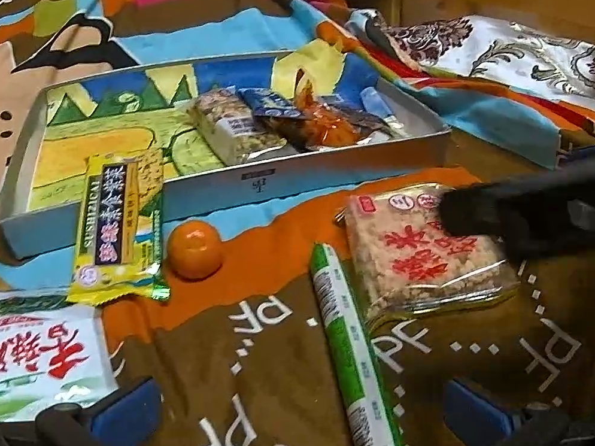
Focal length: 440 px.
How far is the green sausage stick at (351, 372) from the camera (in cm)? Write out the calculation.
Physical size: about 1.7 cm
Opposite edges: (336, 376), (377, 366)
Size in pixels = sqrt((377 - 336)^2 + (376 - 366)^2) = 42 px
Depth = focal length * physical size / size in pixels = 440 * 1.7 / 42 = 17.8 cm
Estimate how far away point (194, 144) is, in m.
0.373
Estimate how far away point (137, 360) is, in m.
0.181
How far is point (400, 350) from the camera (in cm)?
19.5
